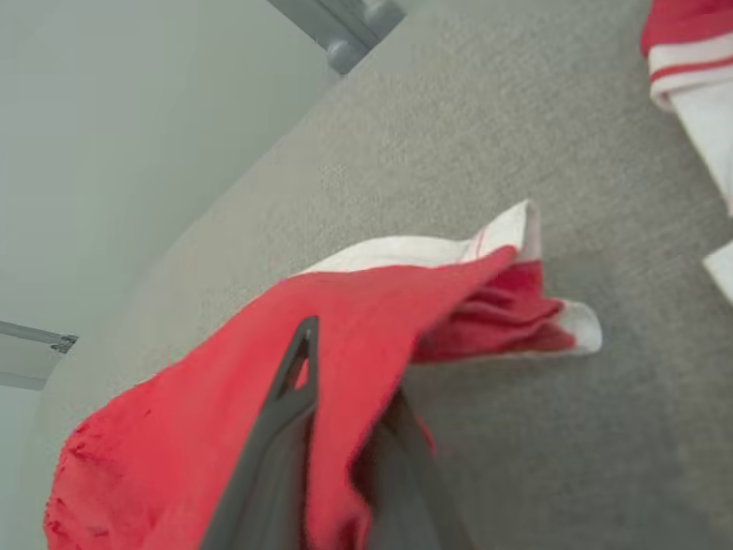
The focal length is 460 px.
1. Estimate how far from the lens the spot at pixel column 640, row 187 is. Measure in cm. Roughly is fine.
14 centimeters
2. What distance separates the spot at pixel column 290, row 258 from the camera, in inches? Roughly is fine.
9 inches
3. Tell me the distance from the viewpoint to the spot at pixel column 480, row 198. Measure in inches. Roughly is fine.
7 inches
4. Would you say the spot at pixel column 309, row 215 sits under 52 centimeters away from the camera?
yes
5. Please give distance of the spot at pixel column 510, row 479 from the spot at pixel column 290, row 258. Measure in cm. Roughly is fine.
14 centimeters
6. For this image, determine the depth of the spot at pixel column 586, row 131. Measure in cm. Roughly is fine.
15 centimeters
